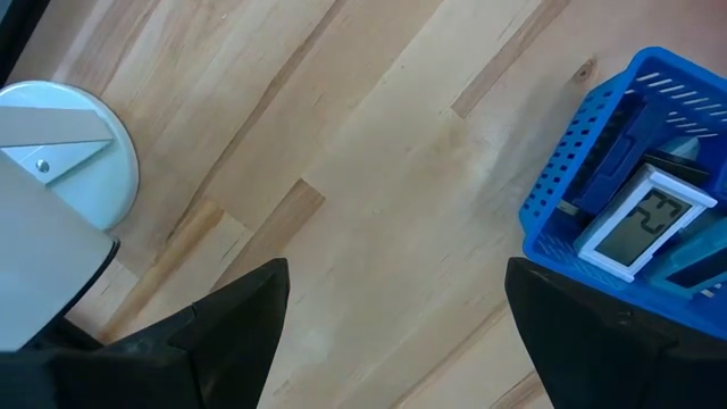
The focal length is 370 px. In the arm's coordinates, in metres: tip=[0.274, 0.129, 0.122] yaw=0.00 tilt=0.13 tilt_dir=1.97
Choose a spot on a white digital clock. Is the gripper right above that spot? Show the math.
White digital clock: at (657, 203)
Spot straight below the gripper: (393, 189)
Offset right in the image: about 0.142 m
Offset up in the image: about 0.000 m
Image right, in the arm's axes = (cos(yaw), sin(yaw)) = (cos(0.00), sin(0.00)) = (1.000, 0.000)
Image up, in the arm's axes = (-sin(yaw), cos(yaw)) = (0.000, 1.000)
Move = offset right * image right + offset up * image up = 0.142 * (1.000, 0.000) + 0.000 * (0.000, 1.000) = (0.142, 0.000) m
Goal = tip + move = (0.274, 0.129) + (0.142, 0.000) = (0.416, 0.129) m
Length of the move = sqrt(0.142^2 + 0.000^2) = 0.142 m
Lined up (within 0.02 m)? 0.142 >= 0.02, so no
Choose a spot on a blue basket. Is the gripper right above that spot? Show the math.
Blue basket: at (693, 91)
Spot straight below the gripper: (393, 189)
Offset right in the image: about 0.145 m
Offset up in the image: about 0.058 m
Image right, in the arm's axes = (cos(yaw), sin(yaw)) = (cos(0.00), sin(0.00)) = (1.000, 0.000)
Image up, in the arm's axes = (-sin(yaw), cos(yaw)) = (0.000, 1.000)
Move = offset right * image right + offset up * image up = 0.145 * (1.000, 0.000) + 0.058 * (0.000, 1.000) = (0.145, 0.058) m
Goal = tip + move = (0.274, 0.129) + (0.145, 0.058) = (0.419, 0.187) m
Length of the move = sqrt(0.145^2 + 0.058^2) = 0.156 m
Lined up (within 0.02 m)? 0.156 >= 0.02, so no
